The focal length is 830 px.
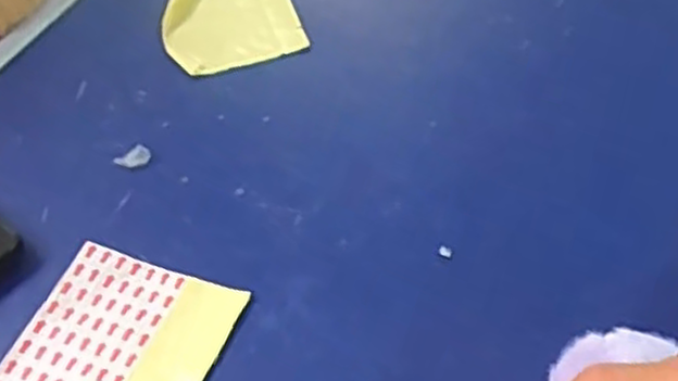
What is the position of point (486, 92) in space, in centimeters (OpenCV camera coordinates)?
(9.0, -6.0, 51.1)

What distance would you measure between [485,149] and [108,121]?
235mm

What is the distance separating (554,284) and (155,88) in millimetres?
283

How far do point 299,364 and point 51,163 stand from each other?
0.692 feet

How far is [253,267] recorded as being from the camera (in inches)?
17.28

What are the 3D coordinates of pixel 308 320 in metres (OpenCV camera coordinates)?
(-0.016, 0.066, 0.415)

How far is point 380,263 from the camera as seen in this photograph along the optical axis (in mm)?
435

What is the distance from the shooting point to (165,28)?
22.32 inches

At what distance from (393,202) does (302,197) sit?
5.3 cm

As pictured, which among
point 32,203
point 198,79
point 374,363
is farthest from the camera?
point 198,79

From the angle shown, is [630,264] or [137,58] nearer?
[630,264]

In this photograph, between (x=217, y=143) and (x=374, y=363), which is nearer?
(x=374, y=363)

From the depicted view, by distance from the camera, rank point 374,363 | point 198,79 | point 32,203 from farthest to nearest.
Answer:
1. point 198,79
2. point 32,203
3. point 374,363

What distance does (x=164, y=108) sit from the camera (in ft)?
1.751

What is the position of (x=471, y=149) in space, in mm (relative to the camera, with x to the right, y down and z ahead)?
(76, -24, 479)

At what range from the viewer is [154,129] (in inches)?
20.53

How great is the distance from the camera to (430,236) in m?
0.443

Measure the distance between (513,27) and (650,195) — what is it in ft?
0.536

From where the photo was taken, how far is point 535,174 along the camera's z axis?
46.2 cm

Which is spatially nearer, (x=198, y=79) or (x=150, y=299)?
(x=150, y=299)

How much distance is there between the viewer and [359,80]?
1.736 ft

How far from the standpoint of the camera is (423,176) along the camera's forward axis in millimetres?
472

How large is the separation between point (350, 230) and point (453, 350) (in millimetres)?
93
